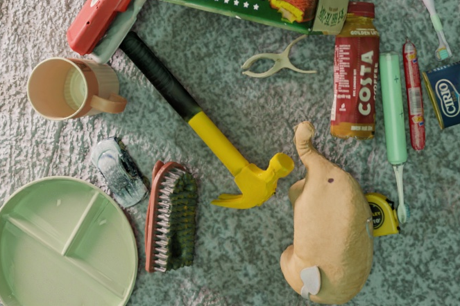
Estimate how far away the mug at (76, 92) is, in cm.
86.1
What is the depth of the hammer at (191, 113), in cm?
85.8
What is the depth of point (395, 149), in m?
0.810
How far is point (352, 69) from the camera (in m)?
0.790
